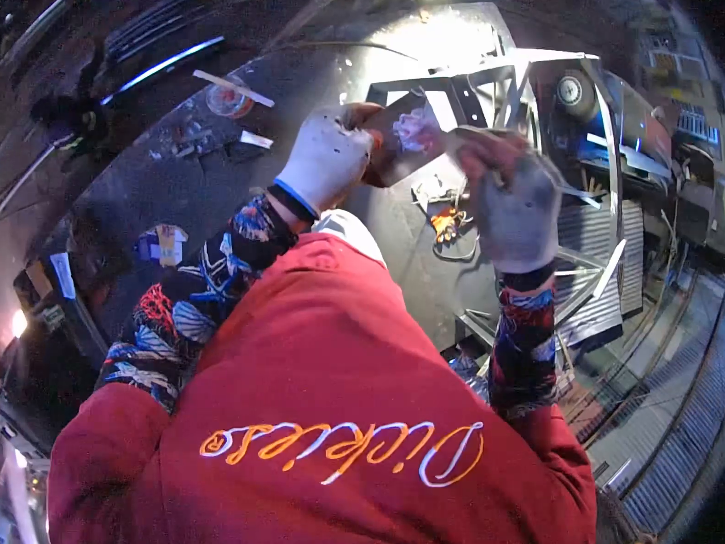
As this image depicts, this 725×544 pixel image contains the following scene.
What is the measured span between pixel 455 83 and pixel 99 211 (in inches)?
67.98

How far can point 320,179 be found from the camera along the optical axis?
241 mm

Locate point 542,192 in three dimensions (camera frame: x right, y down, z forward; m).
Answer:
(0.141, -0.061, 0.182)

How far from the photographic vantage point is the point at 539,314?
9.67 inches

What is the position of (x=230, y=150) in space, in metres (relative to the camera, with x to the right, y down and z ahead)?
(-0.609, -0.574, 1.130)

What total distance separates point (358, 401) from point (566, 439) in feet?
0.693

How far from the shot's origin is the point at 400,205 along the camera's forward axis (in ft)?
4.701

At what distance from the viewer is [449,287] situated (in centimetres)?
173.2

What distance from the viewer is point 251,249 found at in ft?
0.855

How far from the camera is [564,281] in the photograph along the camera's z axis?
1.700m

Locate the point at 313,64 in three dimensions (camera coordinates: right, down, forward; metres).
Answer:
(-0.204, -0.964, 1.039)

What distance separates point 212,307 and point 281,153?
1.223 metres

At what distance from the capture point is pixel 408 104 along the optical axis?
29.0cm

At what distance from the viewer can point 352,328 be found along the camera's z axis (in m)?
0.265

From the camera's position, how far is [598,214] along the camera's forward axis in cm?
238.5
